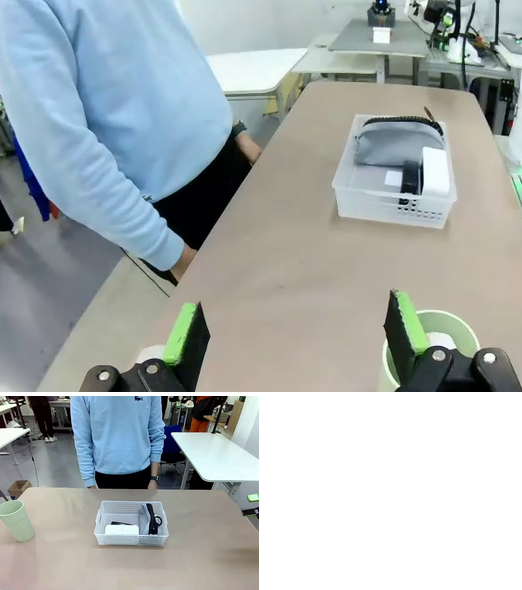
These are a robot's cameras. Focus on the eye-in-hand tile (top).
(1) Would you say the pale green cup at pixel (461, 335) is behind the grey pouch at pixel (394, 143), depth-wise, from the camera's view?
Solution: no
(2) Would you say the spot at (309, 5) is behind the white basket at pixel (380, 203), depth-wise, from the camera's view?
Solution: yes
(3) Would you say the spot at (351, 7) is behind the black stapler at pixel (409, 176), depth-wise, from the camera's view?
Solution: yes
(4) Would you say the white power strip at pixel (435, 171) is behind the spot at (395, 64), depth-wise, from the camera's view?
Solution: no
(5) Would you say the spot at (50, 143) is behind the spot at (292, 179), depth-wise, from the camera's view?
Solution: no
